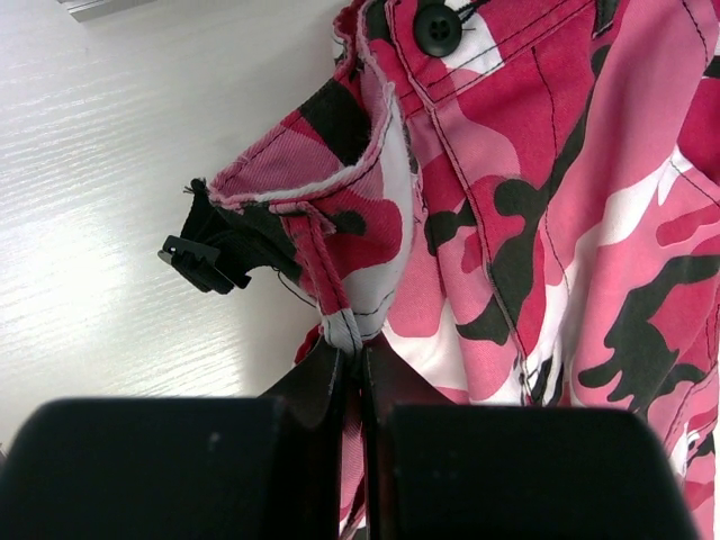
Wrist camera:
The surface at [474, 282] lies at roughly 18.6 cm from the camera.
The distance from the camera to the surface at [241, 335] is 19.9 cm.
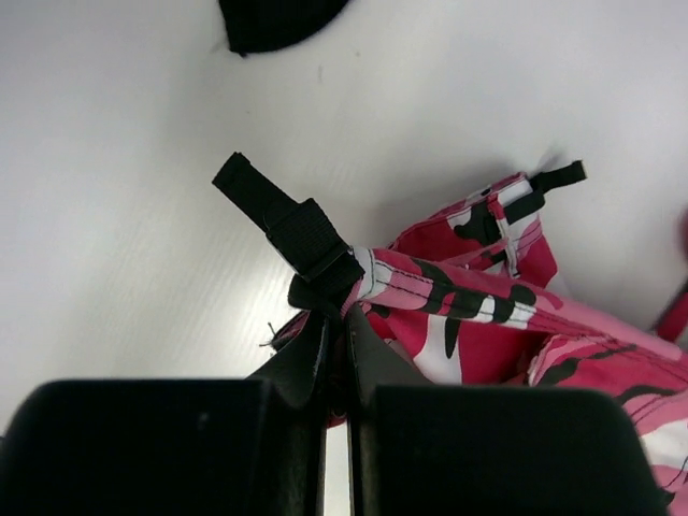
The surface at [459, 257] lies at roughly 29.7 cm from the camera.
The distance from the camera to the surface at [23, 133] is 26.4 cm.
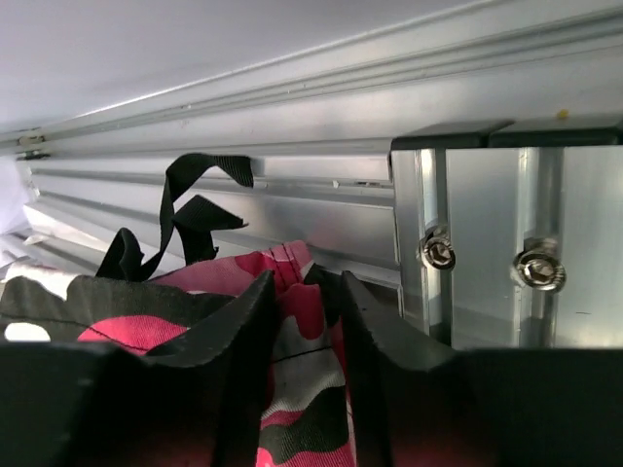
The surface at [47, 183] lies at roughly 46.6 cm from the camera.
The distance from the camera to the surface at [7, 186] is 54.6 cm.
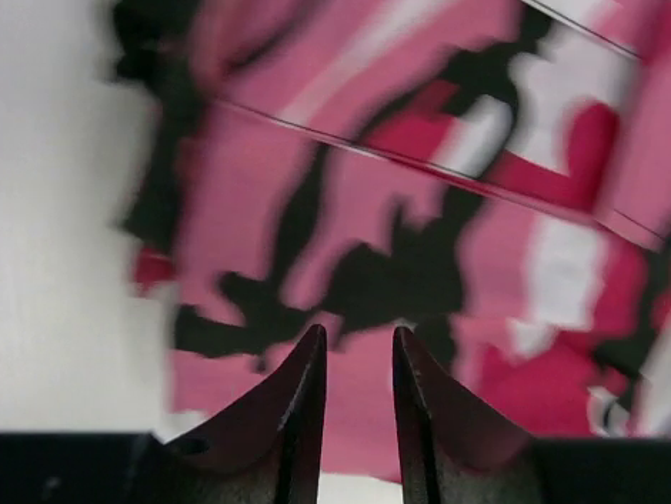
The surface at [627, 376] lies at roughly 28.3 cm from the camera.
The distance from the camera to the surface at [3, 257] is 24.9 cm.
